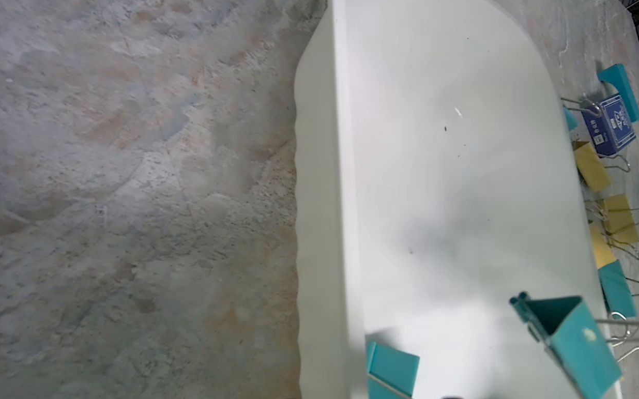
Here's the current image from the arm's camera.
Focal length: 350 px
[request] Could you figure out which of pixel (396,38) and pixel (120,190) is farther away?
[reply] pixel (396,38)
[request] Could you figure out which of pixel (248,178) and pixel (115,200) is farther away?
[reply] pixel (248,178)
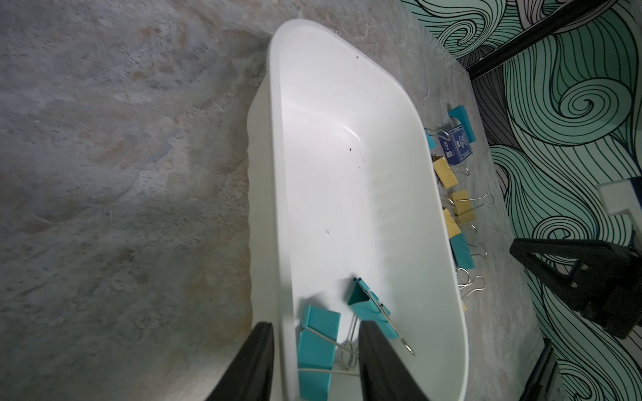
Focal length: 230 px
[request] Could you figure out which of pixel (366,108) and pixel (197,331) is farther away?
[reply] pixel (366,108)
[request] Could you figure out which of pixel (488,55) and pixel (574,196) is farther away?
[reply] pixel (488,55)
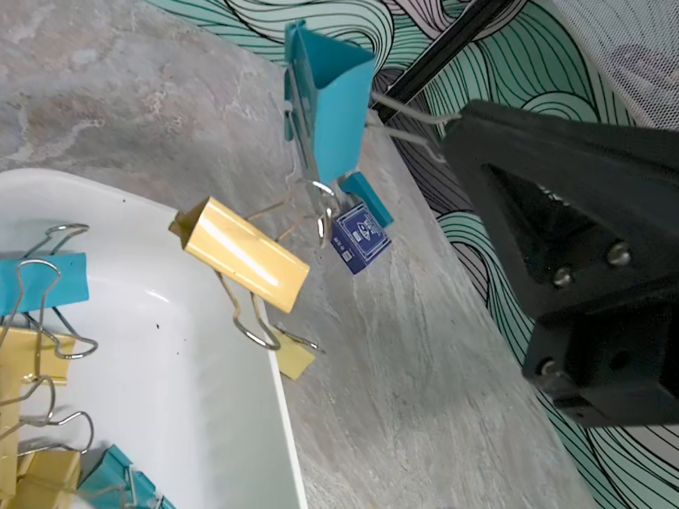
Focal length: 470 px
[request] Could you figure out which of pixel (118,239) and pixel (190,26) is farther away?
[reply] pixel (190,26)
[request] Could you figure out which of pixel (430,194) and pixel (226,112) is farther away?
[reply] pixel (430,194)
